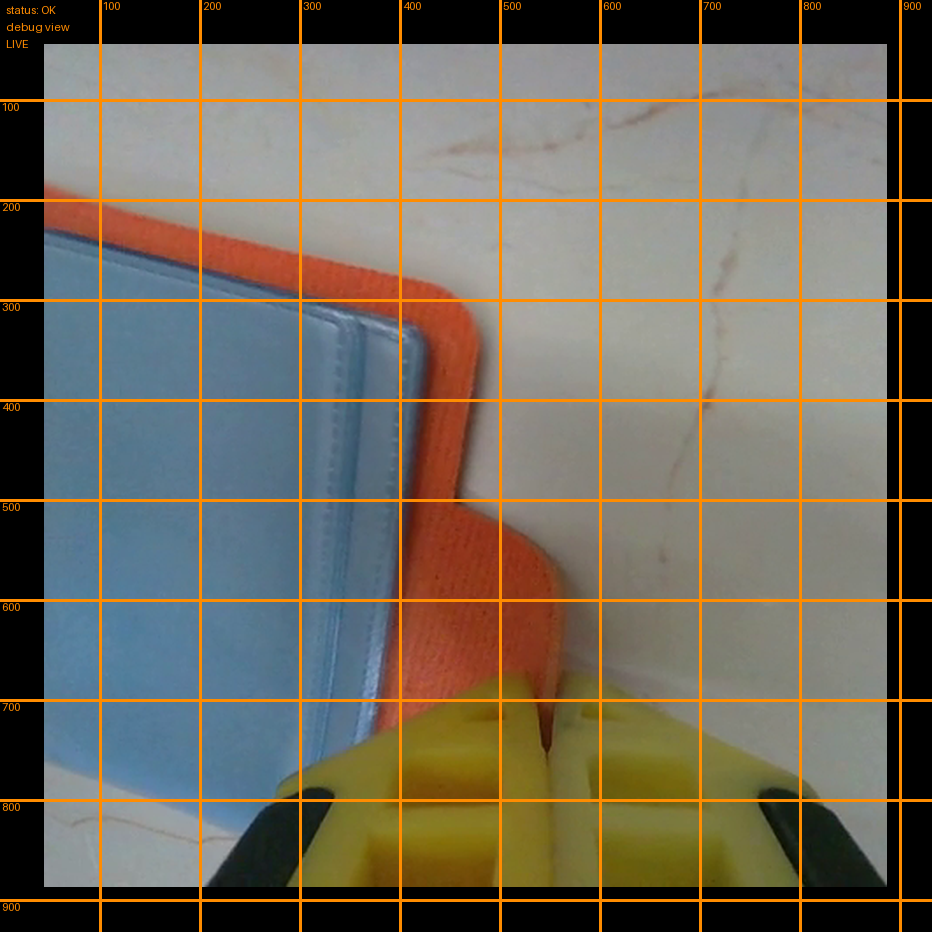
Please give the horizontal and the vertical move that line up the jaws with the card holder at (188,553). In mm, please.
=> Left 55 millimeters; up 13 millimeters
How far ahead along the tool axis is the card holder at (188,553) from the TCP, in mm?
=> Approx. 19 millimeters
